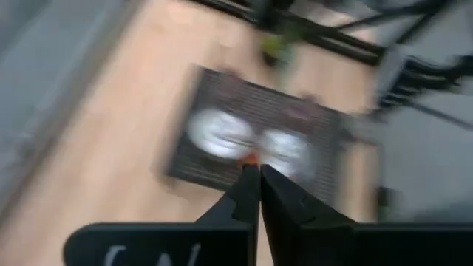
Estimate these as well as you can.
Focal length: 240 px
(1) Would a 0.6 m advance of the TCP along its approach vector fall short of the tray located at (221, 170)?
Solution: no
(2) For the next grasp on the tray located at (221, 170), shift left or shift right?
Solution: The tray located at (221, 170)? left.
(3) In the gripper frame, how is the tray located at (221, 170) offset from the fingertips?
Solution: Go 0.040 m to the left, 0.134 m down and 0.255 m forward.
